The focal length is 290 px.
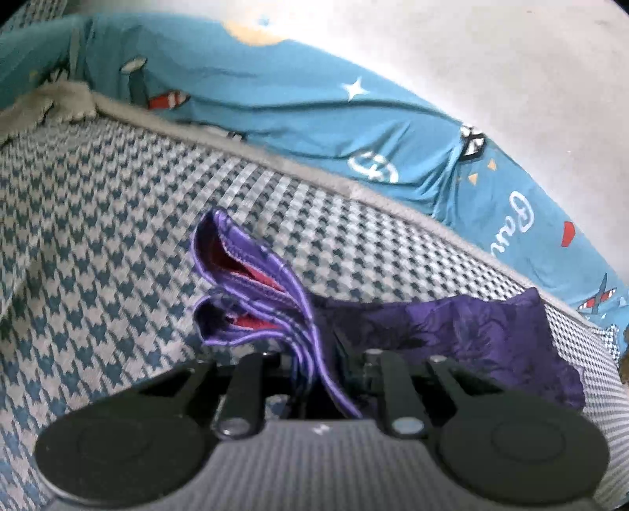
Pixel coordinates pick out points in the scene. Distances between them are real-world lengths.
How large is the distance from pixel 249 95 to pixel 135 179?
0.210 m

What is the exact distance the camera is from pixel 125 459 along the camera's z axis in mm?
40

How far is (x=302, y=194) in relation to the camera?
31.4 centimetres

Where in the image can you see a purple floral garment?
(451,330)

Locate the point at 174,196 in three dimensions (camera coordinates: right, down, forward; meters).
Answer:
(-0.136, -0.063, 0.236)

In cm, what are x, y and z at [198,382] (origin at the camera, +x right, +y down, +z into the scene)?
(-3.5, 3.3, 7.1)

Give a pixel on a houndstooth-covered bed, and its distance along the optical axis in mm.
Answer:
(117,219), 192 mm

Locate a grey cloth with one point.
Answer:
(51, 102)

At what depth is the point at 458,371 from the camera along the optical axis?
8.0cm

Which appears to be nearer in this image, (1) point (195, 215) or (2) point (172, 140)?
(1) point (195, 215)

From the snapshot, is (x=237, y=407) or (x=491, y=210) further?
(x=491, y=210)

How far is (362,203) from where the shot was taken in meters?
0.350

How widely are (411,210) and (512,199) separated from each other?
0.215m

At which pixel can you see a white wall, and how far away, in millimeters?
(491,51), 330 millimeters

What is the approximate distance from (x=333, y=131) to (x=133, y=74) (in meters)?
0.336

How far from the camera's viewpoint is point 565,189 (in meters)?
0.446

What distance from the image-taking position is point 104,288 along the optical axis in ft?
0.503

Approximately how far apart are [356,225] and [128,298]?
0.232 metres

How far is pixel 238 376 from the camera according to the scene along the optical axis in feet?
0.260

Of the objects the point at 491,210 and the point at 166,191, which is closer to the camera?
the point at 166,191

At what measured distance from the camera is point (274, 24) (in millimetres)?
318

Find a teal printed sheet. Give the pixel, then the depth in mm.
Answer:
(314,102), 358 mm
